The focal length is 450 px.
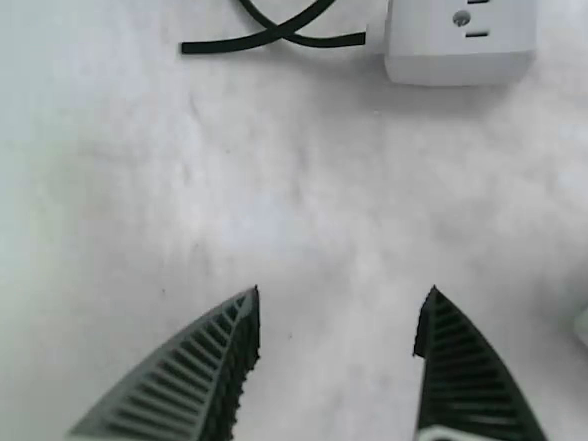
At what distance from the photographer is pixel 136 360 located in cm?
16.1

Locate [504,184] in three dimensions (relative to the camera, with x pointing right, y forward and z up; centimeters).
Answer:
(6.5, 14.3, 1.1)

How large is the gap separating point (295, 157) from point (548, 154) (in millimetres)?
78

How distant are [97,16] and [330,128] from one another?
4.01 inches

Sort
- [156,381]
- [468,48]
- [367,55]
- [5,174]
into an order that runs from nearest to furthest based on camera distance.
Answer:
[156,381]
[468,48]
[367,55]
[5,174]

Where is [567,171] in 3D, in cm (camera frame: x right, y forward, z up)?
(8.2, 14.0, 1.5)

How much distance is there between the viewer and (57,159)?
0.171 meters

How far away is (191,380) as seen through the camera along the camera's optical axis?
0.304ft

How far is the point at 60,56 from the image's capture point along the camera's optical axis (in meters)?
0.174

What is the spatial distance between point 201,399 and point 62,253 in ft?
0.352

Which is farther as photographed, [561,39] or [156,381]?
[561,39]

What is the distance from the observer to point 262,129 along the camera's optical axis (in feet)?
0.518

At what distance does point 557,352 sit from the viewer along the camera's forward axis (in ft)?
0.453

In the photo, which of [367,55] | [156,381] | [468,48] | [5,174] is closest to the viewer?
[156,381]

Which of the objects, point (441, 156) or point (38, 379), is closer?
point (441, 156)

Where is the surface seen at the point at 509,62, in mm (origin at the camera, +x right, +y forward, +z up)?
(61, 130, 44)

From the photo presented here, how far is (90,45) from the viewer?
172 mm

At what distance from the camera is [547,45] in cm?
14.3

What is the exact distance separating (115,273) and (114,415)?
89mm

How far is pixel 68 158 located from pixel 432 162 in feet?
0.434

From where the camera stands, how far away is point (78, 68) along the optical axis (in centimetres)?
17.2

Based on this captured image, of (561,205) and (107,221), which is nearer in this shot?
(561,205)

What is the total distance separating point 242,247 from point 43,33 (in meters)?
0.118
